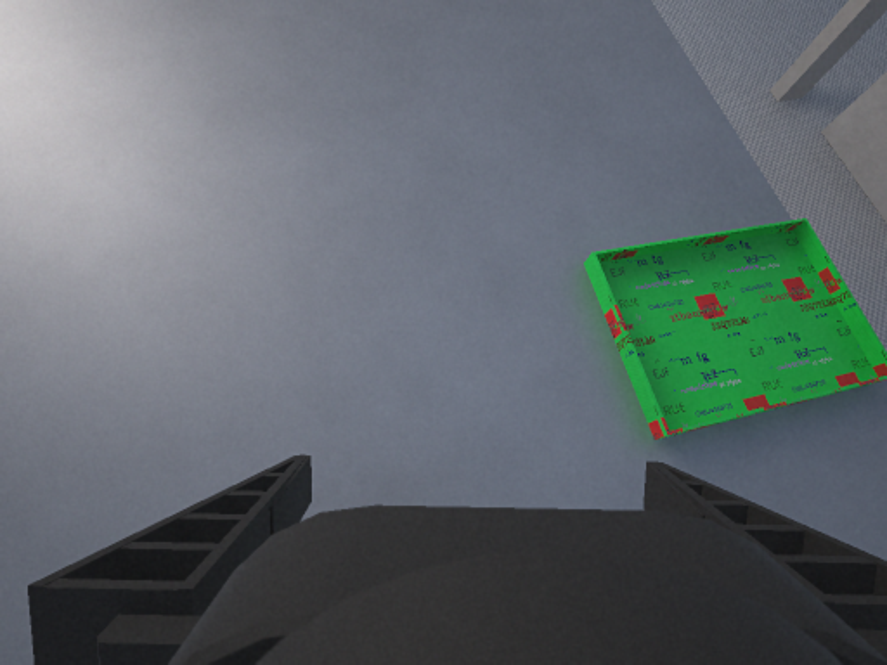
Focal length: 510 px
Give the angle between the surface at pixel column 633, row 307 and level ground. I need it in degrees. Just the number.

0

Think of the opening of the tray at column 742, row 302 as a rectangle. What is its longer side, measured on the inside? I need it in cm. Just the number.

14.9

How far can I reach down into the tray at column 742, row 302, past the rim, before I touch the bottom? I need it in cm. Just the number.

1.1

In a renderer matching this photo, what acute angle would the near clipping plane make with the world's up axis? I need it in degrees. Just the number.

66

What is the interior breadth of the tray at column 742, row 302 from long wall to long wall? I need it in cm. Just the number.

10.3

